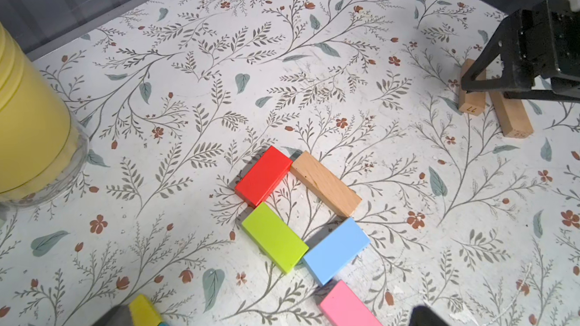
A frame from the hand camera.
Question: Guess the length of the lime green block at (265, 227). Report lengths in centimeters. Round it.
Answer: 6 centimeters

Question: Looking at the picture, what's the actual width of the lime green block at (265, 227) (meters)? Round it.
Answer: 0.03 meters

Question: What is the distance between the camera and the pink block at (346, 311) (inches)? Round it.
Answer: 10 inches

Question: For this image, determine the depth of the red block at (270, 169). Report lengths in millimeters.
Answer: 303 millimeters

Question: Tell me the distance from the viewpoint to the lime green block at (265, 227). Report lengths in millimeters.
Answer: 276 millimeters

